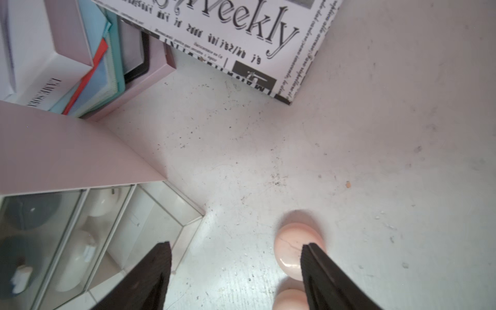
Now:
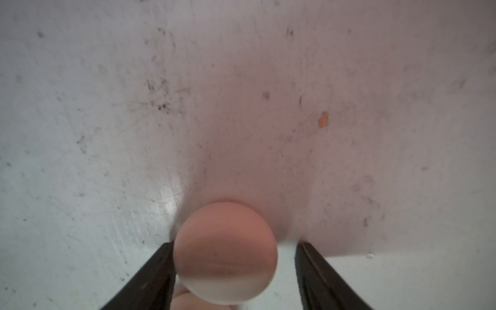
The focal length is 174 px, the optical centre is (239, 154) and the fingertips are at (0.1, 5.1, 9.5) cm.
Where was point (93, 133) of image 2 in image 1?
[248, 195]
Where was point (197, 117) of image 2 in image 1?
[291, 186]
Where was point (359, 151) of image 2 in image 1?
[371, 197]
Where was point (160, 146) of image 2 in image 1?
[275, 199]
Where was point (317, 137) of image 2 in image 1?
[347, 192]
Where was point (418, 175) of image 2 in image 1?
[410, 209]
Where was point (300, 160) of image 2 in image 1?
[341, 203]
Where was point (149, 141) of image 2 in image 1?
[270, 197]
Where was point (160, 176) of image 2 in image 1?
[274, 213]
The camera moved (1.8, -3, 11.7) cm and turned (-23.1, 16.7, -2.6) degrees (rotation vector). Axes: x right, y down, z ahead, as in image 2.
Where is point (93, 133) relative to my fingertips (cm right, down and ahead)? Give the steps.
Same point in image 1: (248, 195)
Lens distortion: small
Corrected for the turn = (248, 195) rotated by (23.1, -16.7, 2.6) degrees = (196, 123)
Shift in x = 196 − 93 = 103 px
Pixels from centre = 196 − 239 = -43 px
Depth = (focal length × move right − pixels from centre × move ahead) ÷ shift = (174 × 1.8 − (-43) × 11.7) ÷ 103 = (313.2 − (-503.1)) ÷ 103 = 816.3 ÷ 103 = 7.9 cm
Right of the camera = (x − centre x) × depth ÷ focal length = (93 − 239) × 7.9 ÷ 174 = -6.6 cm
Down from the camera = (y − centre y) × depth ÷ focal length = (133 − 154) × 7.9 ÷ 174 = -1.0 cm
From the fingertips = (right, down, depth) − fingertips = (-6.6, -1.0, 7.9) − (0.1, 5.1, 9.5) = (-6.7, -6.1, -1.6) cm
Would the fingertips close on that exact spot? no
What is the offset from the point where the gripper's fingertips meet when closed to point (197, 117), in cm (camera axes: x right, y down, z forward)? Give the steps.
Same point in image 1: (291, 186)
Lens distortion: small
Corrected for the turn = (291, 186) rotated by (23.1, -16.7, 2.6) degrees = (238, 116)
Shift in x = 238 − 197 = 41 px
Pixels from centre = 238 − 239 = -1 px
Depth = (focal length × move right − pixels from centre × move ahead) ÷ shift = (174 × 1.8 − (-1) × 11.7) ÷ 41 = (313.2 − (-11.7)) ÷ 41 = 324.9 ÷ 41 = 7.9 cm
Right of the camera = (x − centre x) × depth ÷ focal length = (197 − 239) × 7.9 ÷ 174 = -1.9 cm
Down from the camera = (y − centre y) × depth ÷ focal length = (117 − 154) × 7.9 ÷ 174 = -1.7 cm
From the fingertips = (right, down, depth) − fingertips = (-1.9, -1.7, 7.9) − (0.1, 5.1, 9.5) = (-2.0, -6.8, -1.6) cm
Would the fingertips close on that exact spot? no
